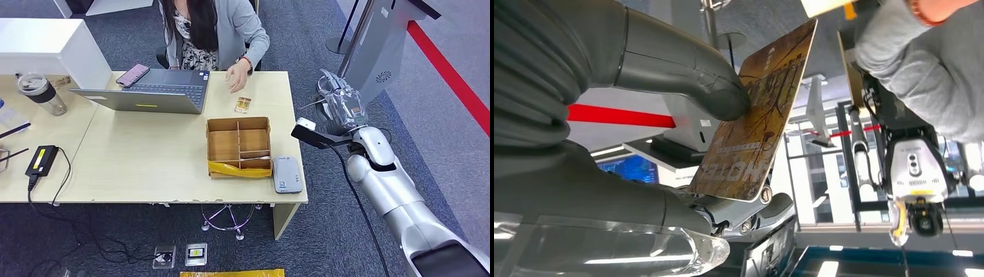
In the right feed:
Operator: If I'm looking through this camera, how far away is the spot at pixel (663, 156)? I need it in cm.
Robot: Around 107.0 cm.
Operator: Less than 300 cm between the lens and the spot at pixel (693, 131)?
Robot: Yes.
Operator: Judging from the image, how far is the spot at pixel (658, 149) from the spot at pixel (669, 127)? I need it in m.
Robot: Somewhere around 0.119 m.
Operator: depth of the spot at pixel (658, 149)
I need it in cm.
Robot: Depth: 113.2 cm.
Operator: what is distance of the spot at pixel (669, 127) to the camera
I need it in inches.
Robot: It's roughly 46.7 in from the lens.
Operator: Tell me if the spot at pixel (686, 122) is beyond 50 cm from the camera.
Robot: Yes.
